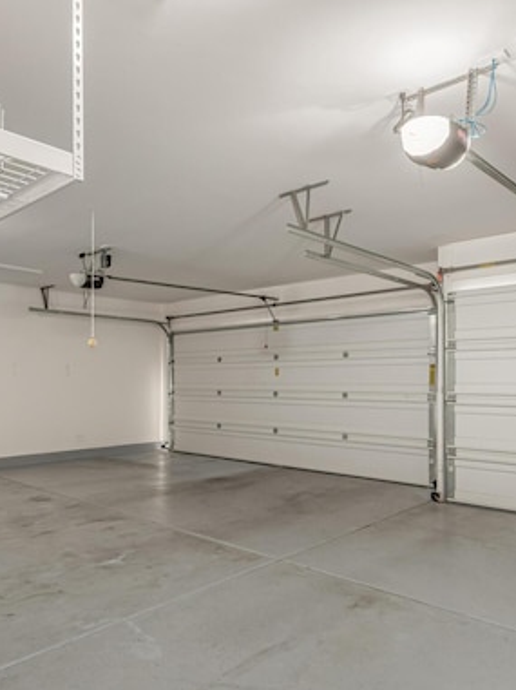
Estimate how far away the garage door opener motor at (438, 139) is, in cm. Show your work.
Opposite edges: (399, 141), (470, 141)
Physical span ≈ 28.7 cm
Span in pixels = 470 − 399 = 71 px
Focal length ≈ 490 px
Distance from the camera = focal length × physical span / span in pixels = 490 × 28.7 / 71 = 198.1 cm
